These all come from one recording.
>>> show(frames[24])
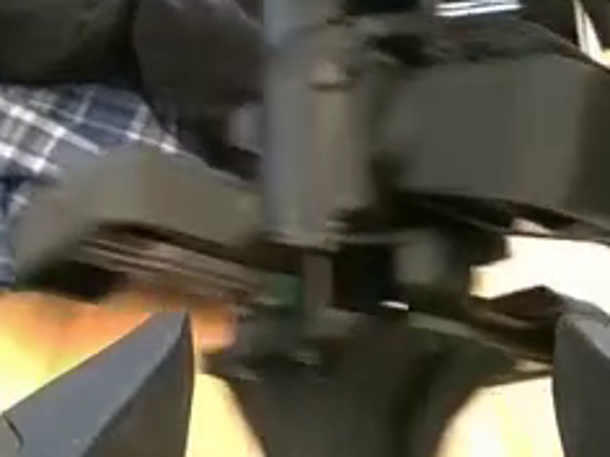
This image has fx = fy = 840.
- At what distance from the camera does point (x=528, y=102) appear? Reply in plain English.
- In this image, the depth of point (x=528, y=102) is roughly 17.9 centimeters.
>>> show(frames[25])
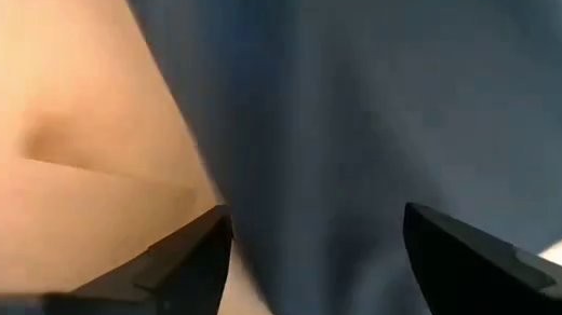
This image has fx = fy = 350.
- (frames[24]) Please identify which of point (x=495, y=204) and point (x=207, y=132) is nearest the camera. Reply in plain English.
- From the camera's viewpoint, the closer of point (x=495, y=204) and point (x=207, y=132) is point (x=495, y=204).
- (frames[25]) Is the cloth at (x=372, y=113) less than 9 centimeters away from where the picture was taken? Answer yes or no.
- no
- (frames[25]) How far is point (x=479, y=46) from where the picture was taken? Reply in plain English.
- Point (x=479, y=46) appears at a camera distance of 15.7 centimeters.
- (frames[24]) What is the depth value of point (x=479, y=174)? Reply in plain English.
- Point (x=479, y=174) has a depth from the camera of 18.3 centimeters.
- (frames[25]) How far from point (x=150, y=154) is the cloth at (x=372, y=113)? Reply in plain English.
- Measured point to point, the cloth at (x=372, y=113) and point (x=150, y=154) are 8.3 centimeters apart.
